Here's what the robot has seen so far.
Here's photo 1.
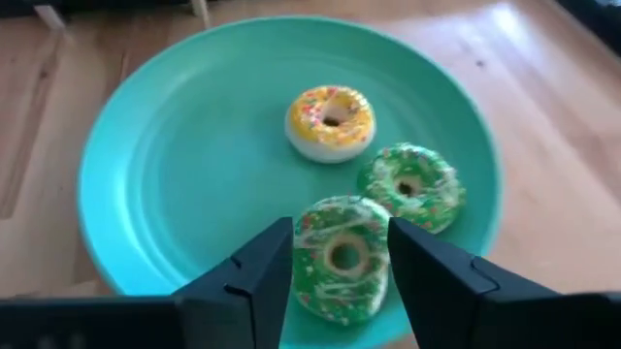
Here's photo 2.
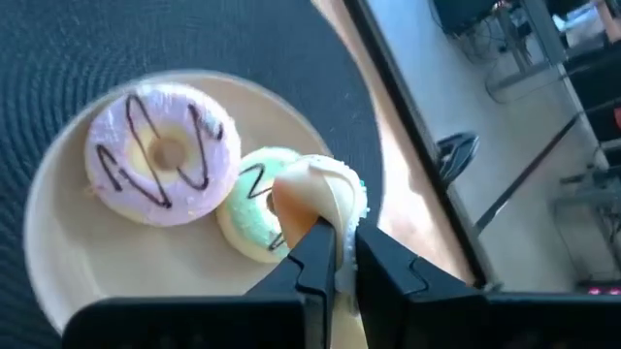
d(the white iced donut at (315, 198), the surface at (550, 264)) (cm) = 304
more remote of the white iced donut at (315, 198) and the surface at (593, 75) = surface at (593, 75)
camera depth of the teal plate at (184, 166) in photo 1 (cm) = 17
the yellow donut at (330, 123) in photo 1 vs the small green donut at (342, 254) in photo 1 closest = small green donut
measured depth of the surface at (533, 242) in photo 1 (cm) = 16
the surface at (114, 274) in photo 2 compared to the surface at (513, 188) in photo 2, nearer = surface at (114, 274) in photo 2
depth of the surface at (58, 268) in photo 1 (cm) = 14
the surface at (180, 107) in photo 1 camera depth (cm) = 18
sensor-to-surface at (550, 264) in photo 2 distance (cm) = 245
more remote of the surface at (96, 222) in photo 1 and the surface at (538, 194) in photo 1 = surface at (538, 194) in photo 1
